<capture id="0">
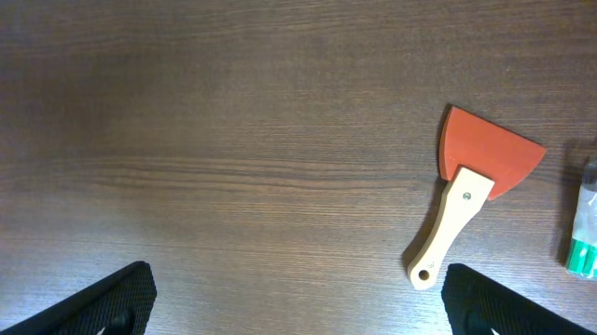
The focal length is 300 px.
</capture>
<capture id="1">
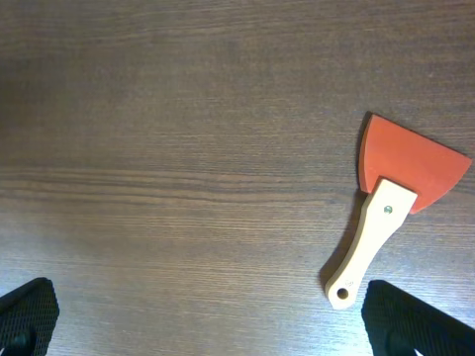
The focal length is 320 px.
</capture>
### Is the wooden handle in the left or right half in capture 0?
right

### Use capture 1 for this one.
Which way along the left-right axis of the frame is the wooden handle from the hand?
right

